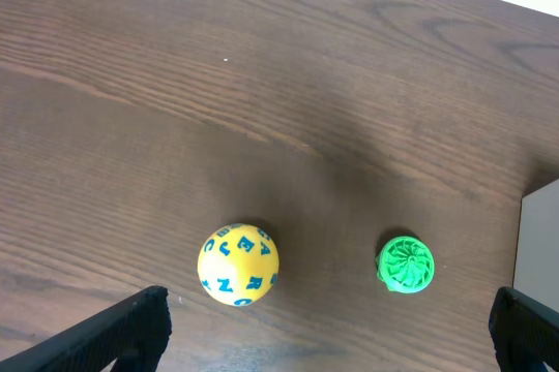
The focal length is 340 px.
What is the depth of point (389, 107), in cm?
40.5
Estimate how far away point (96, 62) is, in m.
0.380
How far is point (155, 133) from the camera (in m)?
0.355
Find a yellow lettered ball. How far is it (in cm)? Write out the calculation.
Location: (238, 258)
Endpoints: (238, 223), (238, 305)
Apparent size = 305 − 223 = 82 px
Physical size ≈ 6.4 cm
Distance = focal length × physical size / apparent size = 340 × 6.4 / 82 = 26.5 cm
